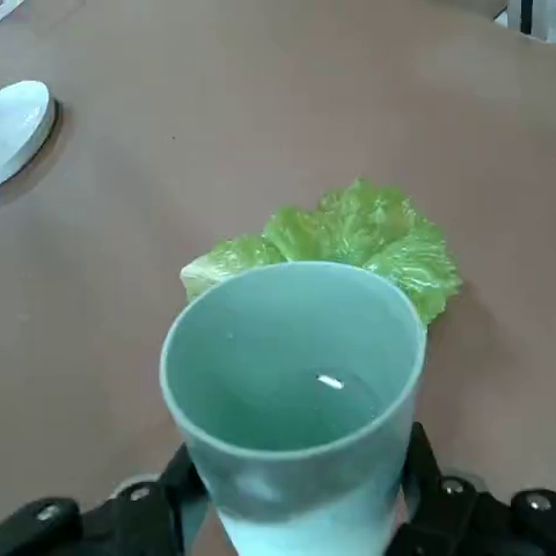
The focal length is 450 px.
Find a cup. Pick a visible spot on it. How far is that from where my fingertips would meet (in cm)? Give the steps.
Where the fingertips would meet: at (311, 437), depth ≈ 15.6 cm
Cup: at (292, 364), depth ≈ 14.7 cm
Ahead = object depth − fingertip depth = 14.7 − 15.6 = -0.9 cm
Right of the fingertips ≈ -0.6 cm
Down from the fingertips ≈ -2.7 cm
Straight-line distance = √(ahead² + right² + down²) = √((-0.9)² + (-0.6)² + (-2.7)²) = 2.9 cm
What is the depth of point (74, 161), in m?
0.503
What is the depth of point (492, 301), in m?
0.278
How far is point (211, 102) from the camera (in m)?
0.468
